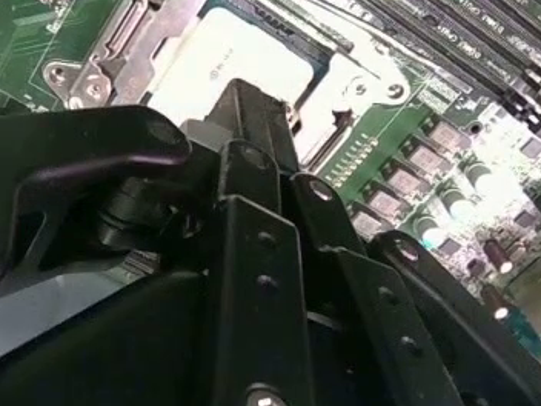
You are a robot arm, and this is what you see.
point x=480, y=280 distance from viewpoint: 25.0 centimeters
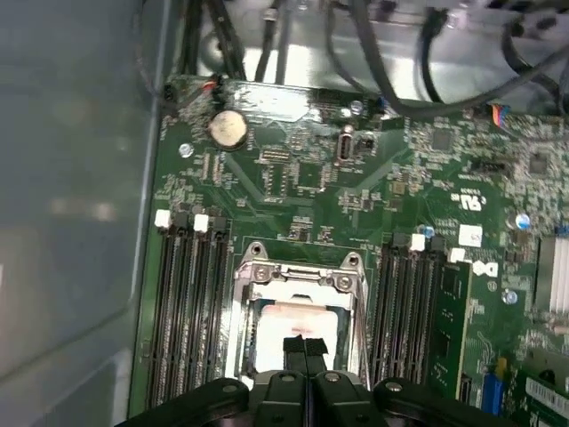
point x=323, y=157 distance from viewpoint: 20.4 centimeters
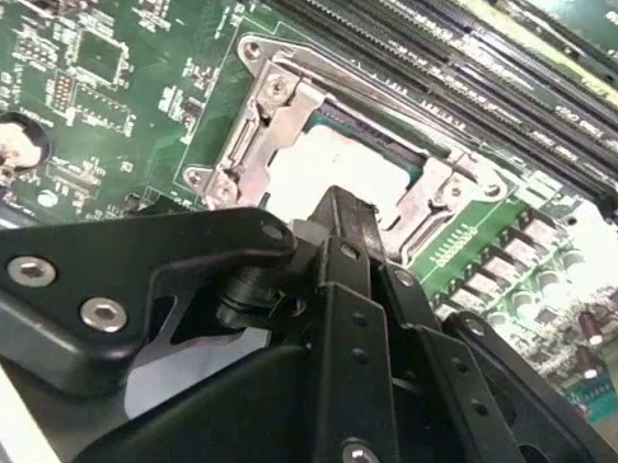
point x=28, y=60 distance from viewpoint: 17.7 centimeters
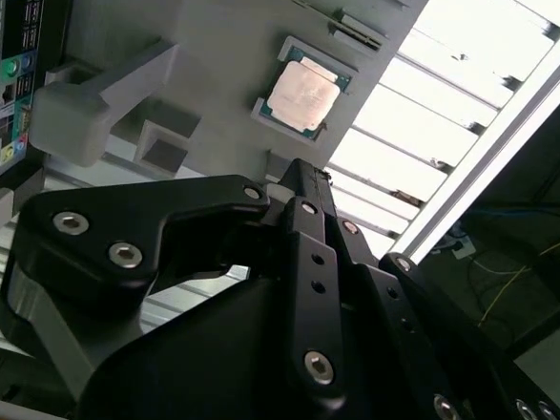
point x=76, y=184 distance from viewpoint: 34.5 centimeters
